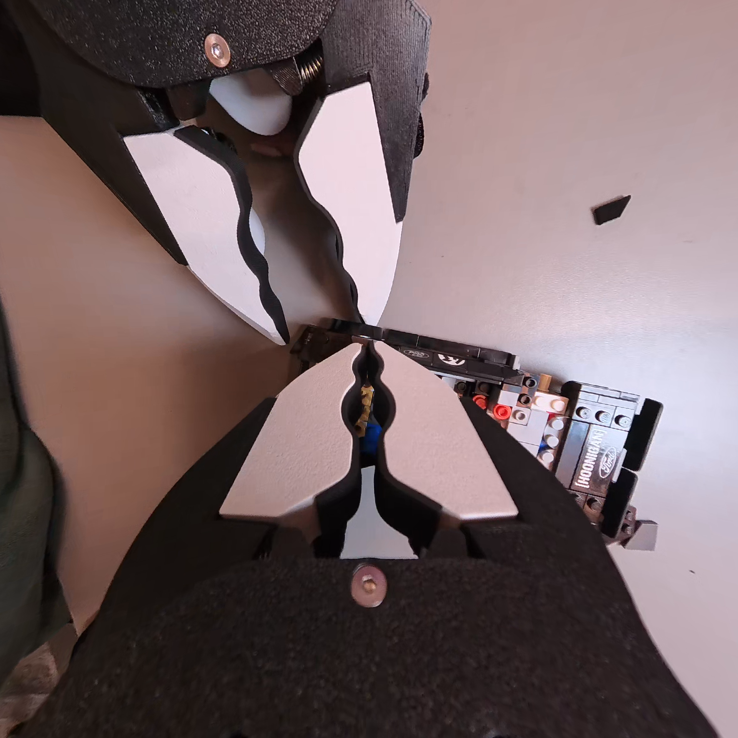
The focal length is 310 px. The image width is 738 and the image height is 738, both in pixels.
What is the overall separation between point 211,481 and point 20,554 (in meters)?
0.22

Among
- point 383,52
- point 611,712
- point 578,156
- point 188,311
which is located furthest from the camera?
point 188,311

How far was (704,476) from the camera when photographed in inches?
6.39

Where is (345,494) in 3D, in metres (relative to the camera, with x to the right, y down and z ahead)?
(-0.005, 0.028, 0.070)

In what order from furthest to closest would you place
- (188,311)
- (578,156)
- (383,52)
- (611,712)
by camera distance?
(188,311) → (578,156) → (383,52) → (611,712)

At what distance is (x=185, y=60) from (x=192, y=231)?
0.05 meters

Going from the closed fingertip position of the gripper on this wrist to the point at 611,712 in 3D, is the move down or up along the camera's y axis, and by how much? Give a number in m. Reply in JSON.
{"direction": "down", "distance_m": 0.050}

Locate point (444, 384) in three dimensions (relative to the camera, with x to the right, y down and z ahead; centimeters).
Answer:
(2.5, 0.5, 10.1)

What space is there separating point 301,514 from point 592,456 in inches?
5.39

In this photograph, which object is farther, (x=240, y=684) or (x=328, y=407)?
(x=328, y=407)

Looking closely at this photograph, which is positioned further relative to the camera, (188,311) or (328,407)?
(188,311)

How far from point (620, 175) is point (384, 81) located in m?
0.13

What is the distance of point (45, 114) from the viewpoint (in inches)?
3.30

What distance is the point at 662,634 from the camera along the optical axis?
0.583ft

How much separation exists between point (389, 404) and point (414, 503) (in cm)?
3.4

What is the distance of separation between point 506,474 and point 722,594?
215mm

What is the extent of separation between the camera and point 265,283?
0.13m

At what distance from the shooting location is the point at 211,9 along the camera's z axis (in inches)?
2.80

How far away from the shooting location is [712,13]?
13.3cm

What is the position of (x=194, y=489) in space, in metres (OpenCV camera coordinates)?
(-0.039, 0.027, 0.069)

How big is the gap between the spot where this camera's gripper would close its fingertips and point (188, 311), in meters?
0.11

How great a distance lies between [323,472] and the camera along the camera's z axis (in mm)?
73

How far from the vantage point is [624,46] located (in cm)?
13.8

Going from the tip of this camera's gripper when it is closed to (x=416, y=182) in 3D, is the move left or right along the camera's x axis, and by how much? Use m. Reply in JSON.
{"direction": "right", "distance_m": 0.024}

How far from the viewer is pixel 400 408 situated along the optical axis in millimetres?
92

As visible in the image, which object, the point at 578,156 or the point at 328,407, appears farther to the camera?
the point at 578,156

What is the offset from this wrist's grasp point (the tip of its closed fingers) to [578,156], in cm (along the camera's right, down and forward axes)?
(10.0, -9.2, 0.3)
